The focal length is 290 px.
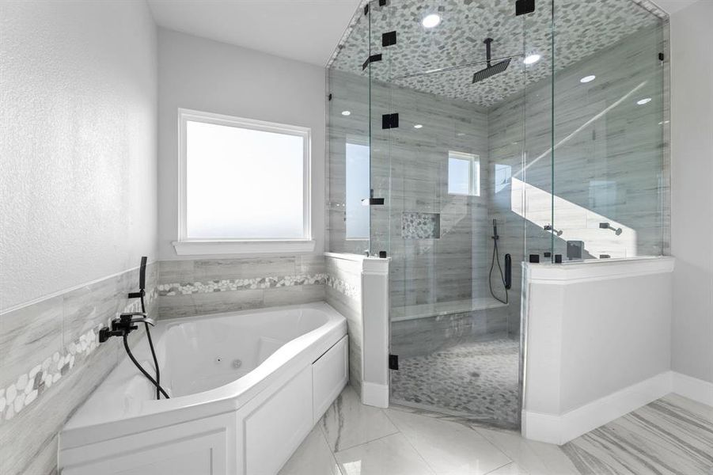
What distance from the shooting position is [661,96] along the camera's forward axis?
218 centimetres

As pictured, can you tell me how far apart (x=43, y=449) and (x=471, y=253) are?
2.52 meters

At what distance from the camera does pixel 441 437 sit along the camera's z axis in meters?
1.67

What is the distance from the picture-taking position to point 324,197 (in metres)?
2.82

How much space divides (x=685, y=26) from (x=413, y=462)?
3.37 meters

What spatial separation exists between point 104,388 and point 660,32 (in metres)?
4.07

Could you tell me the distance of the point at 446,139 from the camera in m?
2.41

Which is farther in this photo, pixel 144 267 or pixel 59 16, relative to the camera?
pixel 144 267

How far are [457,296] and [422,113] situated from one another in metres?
1.51

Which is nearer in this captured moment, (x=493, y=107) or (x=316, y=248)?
(x=493, y=107)

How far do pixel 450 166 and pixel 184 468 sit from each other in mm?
2424

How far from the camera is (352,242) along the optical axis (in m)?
2.39

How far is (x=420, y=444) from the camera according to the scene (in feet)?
5.28

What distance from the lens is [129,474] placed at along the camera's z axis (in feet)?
3.40

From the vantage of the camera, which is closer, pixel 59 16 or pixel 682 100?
pixel 59 16

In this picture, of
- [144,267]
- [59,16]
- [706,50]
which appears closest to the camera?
[59,16]

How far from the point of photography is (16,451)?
78 centimetres

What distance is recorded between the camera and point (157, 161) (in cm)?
227

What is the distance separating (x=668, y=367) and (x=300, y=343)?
2644 mm

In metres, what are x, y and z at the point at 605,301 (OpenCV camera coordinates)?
(1.51, 0.39, 1.78)

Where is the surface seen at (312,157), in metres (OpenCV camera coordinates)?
(-0.42, -0.75, 2.77)

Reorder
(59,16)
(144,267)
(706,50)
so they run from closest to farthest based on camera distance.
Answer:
(59,16)
(144,267)
(706,50)

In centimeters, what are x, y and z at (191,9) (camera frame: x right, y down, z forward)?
(-119, -164, 211)
